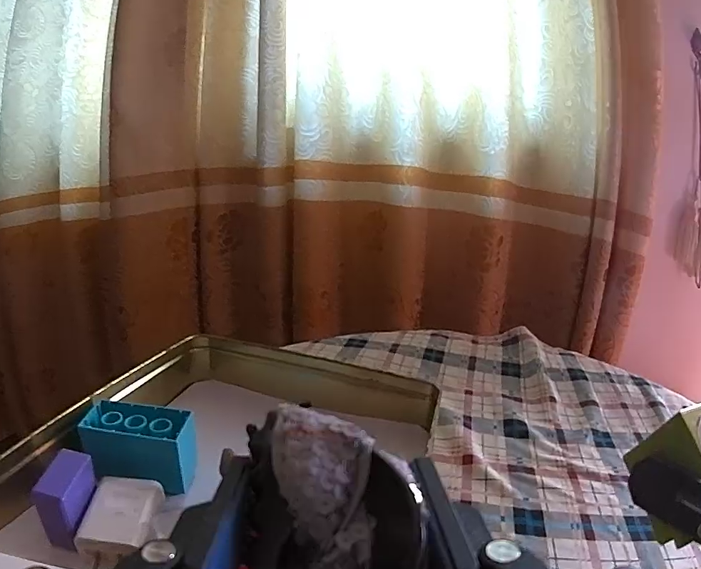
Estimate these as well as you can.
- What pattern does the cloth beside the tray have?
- The cloth has a plaid pattern of crossing lines and dark squares.
- Give the depth of the gold metal tray located at (315,363) relative to the camera. I need it in centimeters. No need to be exact. Reply in plain English.
- 31 cm from the camera.
- What's the camera depth reading for the point at (202,493) (centimeters)? No need to be exact. Reply in plain English.
- Roughly 21 cm from the viewpoint.
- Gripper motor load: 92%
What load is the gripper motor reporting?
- The gripper motor is reporting a load of 92%.
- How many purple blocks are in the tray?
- Just one.
- Which of these is closer to the viewer: the purple block located at (63,498) or the teal block located at (140,446)? Reply in plain English.
- The closer one is the purple block.
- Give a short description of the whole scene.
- A gripper is held over a shallow metal tray with a few small objects in it, next to a checked cloth. Behind them, patterned curtains hang in front of a bright window, and a pink wall is visible on the right.
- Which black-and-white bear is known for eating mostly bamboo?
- The giant panda is known for eating mostly bamboo.
- The white charger located at (118,517) — depth (centimeters)? No need to be exact. Reply in plain English.
- Roughly 16 cm.
